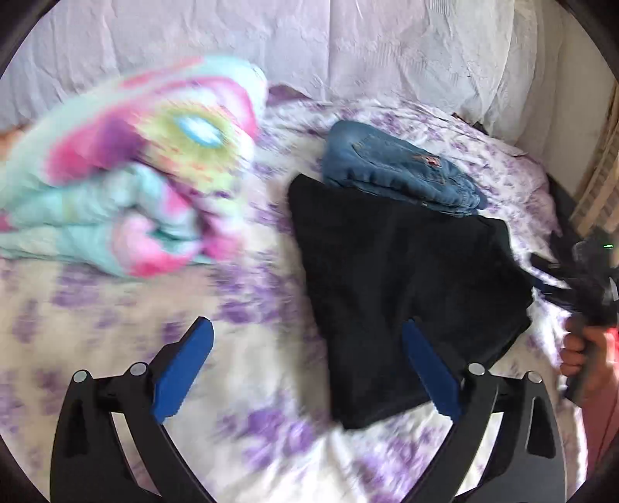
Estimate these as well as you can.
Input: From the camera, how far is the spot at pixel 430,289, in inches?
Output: 7.4
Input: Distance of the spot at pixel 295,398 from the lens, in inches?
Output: 4.8
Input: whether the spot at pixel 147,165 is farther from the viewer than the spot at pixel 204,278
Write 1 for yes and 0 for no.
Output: 0
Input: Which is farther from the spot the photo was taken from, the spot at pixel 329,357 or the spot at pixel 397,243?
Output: spot at pixel 397,243
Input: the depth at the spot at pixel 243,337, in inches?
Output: 5.4
